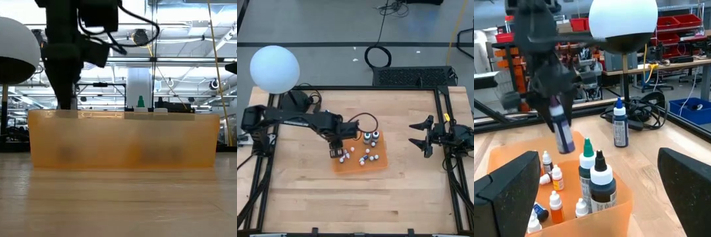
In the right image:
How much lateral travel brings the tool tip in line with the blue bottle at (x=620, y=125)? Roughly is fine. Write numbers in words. right: three inches
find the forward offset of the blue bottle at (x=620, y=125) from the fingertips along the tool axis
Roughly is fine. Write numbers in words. fourteen inches
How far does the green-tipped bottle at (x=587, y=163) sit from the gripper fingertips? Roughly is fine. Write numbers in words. seven inches
